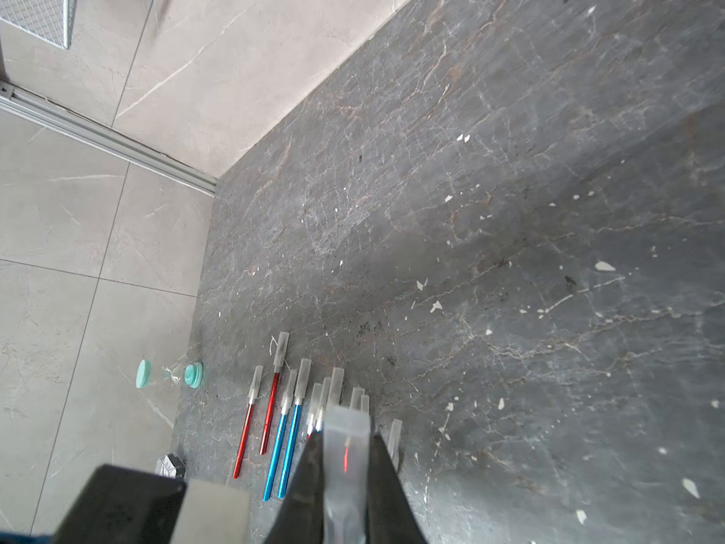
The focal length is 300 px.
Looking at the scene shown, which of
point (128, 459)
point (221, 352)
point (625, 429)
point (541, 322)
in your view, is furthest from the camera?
point (128, 459)

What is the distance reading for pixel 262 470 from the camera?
0.368 meters

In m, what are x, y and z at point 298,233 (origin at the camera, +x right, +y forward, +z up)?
(-0.093, 0.432, 0.051)

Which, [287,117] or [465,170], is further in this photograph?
[287,117]

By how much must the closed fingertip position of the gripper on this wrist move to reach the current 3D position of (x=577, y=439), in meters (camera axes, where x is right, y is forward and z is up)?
(0.128, 0.086, -0.039)

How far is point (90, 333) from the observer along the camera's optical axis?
1.918 ft

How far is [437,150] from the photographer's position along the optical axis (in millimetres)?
295

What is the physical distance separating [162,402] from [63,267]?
0.324m

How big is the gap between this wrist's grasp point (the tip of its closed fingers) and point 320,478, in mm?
22

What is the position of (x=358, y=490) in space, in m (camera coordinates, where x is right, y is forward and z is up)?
(-0.001, 0.079, -0.053)

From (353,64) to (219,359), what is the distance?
486 mm

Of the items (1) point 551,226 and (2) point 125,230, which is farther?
(2) point 125,230

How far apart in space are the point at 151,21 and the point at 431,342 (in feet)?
1.872

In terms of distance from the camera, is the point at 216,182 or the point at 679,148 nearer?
the point at 679,148

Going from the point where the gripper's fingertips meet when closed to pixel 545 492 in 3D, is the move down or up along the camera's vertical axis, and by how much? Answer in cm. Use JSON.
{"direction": "down", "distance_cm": 7.1}

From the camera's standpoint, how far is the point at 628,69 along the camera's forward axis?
0.673 feet

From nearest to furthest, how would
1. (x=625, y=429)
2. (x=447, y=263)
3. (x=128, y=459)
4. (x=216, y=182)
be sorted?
(x=625, y=429) → (x=447, y=263) → (x=128, y=459) → (x=216, y=182)

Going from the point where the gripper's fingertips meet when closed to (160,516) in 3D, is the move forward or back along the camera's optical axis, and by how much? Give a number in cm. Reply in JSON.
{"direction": "back", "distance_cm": 1.8}

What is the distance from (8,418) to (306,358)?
581mm

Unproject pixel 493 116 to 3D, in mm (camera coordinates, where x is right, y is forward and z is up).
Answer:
(110, 263, 123)

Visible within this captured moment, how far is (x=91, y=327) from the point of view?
0.587m

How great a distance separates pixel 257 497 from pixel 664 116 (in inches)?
19.23

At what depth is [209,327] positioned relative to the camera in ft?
1.891

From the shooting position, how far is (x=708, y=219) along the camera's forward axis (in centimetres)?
16.7

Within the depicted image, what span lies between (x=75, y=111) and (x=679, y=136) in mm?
906

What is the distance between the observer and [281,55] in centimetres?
47.3

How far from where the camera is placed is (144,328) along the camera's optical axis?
2.132ft
